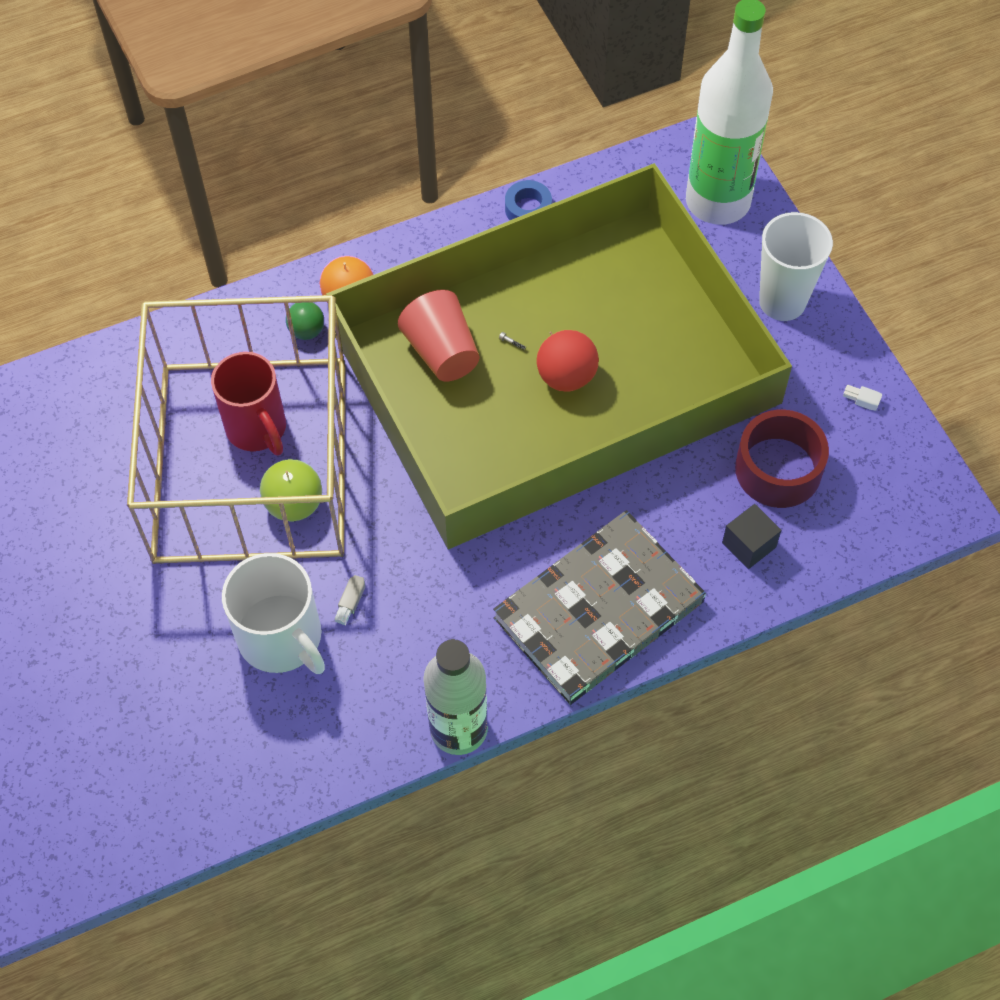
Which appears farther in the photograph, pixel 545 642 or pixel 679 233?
pixel 679 233

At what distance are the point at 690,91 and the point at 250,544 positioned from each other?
1.53 m

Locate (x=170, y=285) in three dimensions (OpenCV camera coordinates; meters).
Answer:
(-0.537, -0.349, 2.764)

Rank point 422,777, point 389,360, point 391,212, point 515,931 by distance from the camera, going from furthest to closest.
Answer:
point 391,212 > point 515,931 > point 389,360 > point 422,777

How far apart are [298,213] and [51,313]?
0.44m

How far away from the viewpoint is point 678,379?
6.062 ft

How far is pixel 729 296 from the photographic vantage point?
184.0cm

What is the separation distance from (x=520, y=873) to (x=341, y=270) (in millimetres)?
902

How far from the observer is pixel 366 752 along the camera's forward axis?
65.05 inches

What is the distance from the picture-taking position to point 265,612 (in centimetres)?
171.9

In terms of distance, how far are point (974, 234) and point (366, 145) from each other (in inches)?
40.52

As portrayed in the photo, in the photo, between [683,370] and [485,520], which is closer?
[485,520]

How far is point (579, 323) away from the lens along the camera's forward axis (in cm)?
188.3

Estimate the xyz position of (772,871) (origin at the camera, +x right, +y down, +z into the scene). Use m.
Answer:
(0.369, 0.503, 2.301)

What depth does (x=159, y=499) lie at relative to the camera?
177.8 centimetres

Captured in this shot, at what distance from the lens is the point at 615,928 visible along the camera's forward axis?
2266mm

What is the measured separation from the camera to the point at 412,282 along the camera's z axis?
186.5 centimetres
